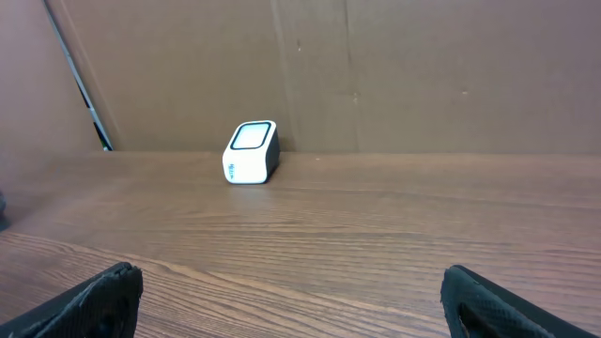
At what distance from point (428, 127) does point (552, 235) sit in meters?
0.278

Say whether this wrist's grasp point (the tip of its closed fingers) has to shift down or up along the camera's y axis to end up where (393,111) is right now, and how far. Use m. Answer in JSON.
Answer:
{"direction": "up", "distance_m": 0.144}

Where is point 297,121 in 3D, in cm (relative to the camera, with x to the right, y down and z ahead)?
(-0.1, -10.3, 68.1)

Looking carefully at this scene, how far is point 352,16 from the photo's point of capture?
1.763 feet

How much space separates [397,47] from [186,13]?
46.4cm

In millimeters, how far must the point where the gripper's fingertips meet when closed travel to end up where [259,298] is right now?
265

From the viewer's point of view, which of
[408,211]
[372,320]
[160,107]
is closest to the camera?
[372,320]

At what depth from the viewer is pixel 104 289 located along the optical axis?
7.6 cm

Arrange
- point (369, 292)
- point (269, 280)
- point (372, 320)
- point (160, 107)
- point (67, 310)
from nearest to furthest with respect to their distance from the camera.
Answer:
point (67, 310)
point (372, 320)
point (369, 292)
point (269, 280)
point (160, 107)

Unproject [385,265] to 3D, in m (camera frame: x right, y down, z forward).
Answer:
(0.100, 0.112, 0.348)

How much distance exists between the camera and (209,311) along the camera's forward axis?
32.6 cm

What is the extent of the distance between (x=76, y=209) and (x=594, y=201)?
862 mm

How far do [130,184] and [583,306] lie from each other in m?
0.764

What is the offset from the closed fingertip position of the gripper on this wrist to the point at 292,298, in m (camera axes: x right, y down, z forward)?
(-0.005, 0.105, 0.231)

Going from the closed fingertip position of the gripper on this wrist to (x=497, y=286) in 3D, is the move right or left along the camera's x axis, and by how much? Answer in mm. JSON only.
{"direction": "right", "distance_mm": 51}

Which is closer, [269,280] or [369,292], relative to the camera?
[369,292]

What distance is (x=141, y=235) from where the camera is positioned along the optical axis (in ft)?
1.590

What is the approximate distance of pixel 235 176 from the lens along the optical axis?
1.931 ft

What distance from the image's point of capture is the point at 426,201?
0.450 metres

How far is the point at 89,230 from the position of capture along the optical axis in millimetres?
523

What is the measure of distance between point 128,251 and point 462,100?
59.9 cm

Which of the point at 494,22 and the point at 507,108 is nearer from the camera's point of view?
the point at 494,22

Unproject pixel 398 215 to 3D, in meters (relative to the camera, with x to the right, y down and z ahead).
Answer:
(0.142, 0.067, 0.430)

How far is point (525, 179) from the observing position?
45.8cm

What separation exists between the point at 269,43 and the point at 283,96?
11.1 centimetres

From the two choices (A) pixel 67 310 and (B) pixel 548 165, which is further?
(B) pixel 548 165

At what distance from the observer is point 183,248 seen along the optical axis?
436 mm
